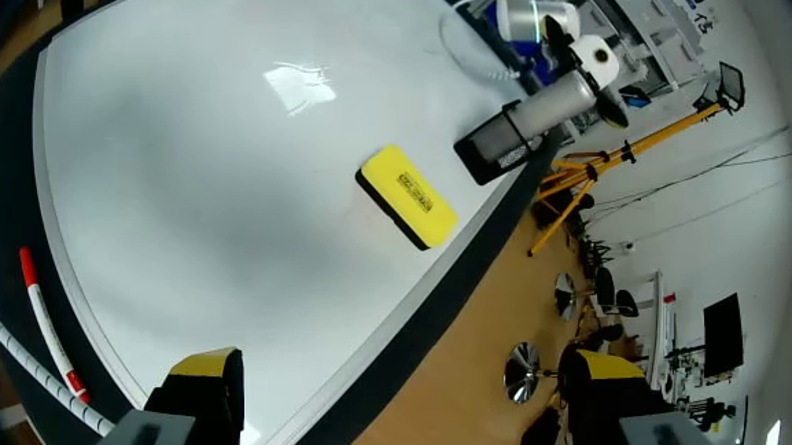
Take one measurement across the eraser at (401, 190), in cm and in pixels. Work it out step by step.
Actual size ≈ 11.4 cm
Endpoints: (371, 155), (446, 242)
Apparent size = √((446 − 371)² + (242 − 155)²) = 115 px
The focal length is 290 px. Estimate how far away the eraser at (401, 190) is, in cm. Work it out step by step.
Depth = focal length × actual size ÷ apparent size = 290 × 11.4 ÷ 115 = 28.7 cm
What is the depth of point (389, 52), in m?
0.383
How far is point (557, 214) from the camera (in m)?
1.956
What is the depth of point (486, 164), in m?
0.374
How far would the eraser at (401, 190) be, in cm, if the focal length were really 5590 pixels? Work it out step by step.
Depth = focal length × actual size ÷ apparent size = 5590 × 11.4 ÷ 115 = 554.1 cm
